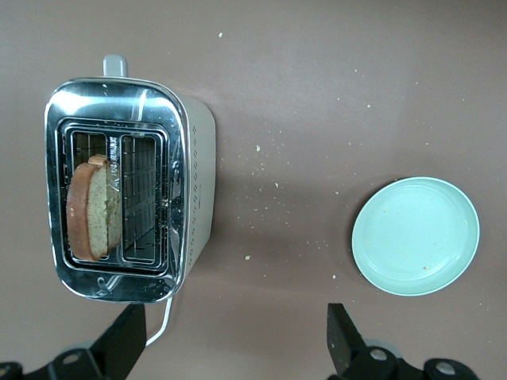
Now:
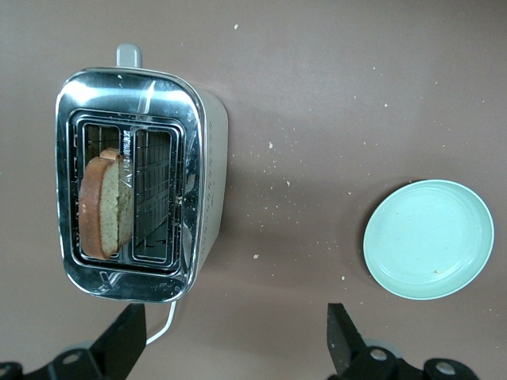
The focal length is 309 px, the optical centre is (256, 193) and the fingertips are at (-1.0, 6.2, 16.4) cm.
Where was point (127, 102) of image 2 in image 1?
[112, 109]
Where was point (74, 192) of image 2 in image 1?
[64, 198]
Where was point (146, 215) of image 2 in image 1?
[136, 219]
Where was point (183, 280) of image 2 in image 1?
[172, 280]
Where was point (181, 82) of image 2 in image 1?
[164, 89]
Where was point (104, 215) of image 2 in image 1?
[92, 218]
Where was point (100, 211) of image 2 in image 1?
[88, 214]
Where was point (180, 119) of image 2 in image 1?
[163, 125]
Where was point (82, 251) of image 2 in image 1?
[73, 255]
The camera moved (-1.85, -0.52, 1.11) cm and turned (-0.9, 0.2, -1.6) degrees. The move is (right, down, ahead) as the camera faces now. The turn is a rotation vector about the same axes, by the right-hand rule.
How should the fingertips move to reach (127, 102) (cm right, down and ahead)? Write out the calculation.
Match in image 1: (112, 109)
Lens distortion: small
With the camera's turn undone = (112, 109) rotated by (0.9, -0.2, 1.6) degrees = (113, 100)
Shift in x = 113 - 127 = -14 px
Pixels from centre = 113 - 256 = -143 px
Depth = (focal length * move right - pixels from centre * move ahead) / shift = (309 * (-1.85) - (-143) * 1.11) / (-14) = (-571.65 - (-158.73)) / (-14) = -412.92 / (-14) = 29.5 cm
Right of the camera ≈ -12.5 cm
Down from the camera ≈ -8.8 cm
Offset = (right, down, depth) - fingertips = (-12.5, -8.8, 29.5) - (-1.0, 6.2, 16.4) = (-11.5, -15.0, 13.1) cm
Between the fingers? no
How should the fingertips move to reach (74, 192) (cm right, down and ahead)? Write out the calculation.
Match in image 1: (64, 198)
Lens distortion: small
With the camera's turn undone = (64, 198) rotated by (0.9, -0.2, 1.6) degrees = (63, 188)
Shift in x = 63 - 74 = -11 px
Pixels from centre = 63 - 256 = -193 px
Depth = (focal length * move right - pixels from centre * move ahead) / shift = (309 * (-1.85) - (-193) * 1.11) / (-11) = (-571.65 - (-214.23)) / (-11) = -357.42 / (-11) = 32.5 cm
Right of the camera ≈ -19.4 cm
Down from the camera ≈ -0.1 cm
Offset = (right, down, depth) - fingertips = (-19.4, -0.1, 32.5) - (-1.0, 6.2, 16.4) = (-18.4, -6.3, 16.1) cm
Between the fingers? no
